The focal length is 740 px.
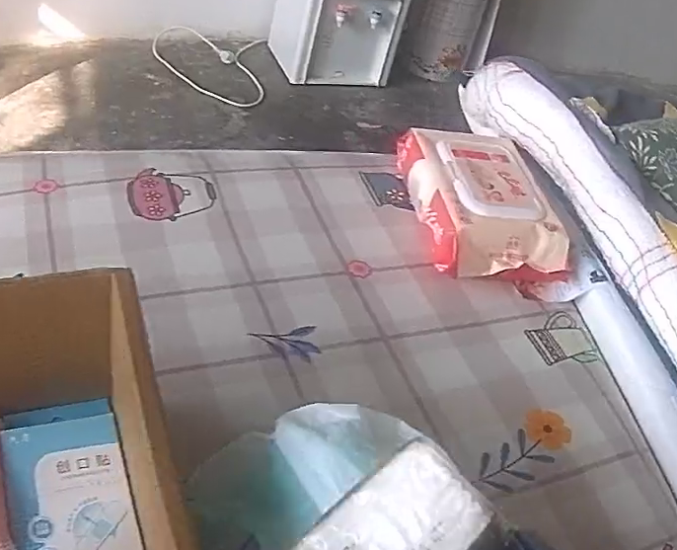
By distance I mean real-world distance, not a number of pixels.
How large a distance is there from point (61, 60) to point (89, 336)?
1.488 m

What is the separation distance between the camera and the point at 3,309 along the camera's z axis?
0.356 meters

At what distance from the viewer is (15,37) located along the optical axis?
1.658 metres

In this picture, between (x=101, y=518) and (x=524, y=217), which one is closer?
(x=101, y=518)

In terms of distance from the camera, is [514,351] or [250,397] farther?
[514,351]

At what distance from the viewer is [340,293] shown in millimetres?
553

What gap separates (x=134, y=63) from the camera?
5.560 feet

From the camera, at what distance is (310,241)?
591 mm

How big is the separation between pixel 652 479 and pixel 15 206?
534mm

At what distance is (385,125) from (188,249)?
3.964ft

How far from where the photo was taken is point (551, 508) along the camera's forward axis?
0.440m

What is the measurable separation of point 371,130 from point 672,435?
126.6 cm

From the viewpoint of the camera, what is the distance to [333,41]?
1.712m

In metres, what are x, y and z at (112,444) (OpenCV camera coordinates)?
(-0.125, 0.090, 0.383)

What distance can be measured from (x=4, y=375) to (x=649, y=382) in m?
0.456

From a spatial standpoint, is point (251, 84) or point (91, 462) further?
point (251, 84)

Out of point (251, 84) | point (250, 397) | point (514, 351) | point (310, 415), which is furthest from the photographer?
point (251, 84)

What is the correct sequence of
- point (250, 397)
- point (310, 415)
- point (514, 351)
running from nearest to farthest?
point (310, 415)
point (250, 397)
point (514, 351)

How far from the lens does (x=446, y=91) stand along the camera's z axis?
1.890 metres

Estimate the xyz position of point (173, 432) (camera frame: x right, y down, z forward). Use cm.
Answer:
(-10.1, 9.4, 43.3)

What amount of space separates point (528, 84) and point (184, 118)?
1.014 metres

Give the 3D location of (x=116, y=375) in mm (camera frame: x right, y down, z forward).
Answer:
(-122, 53, 389)

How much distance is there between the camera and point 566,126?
649 millimetres
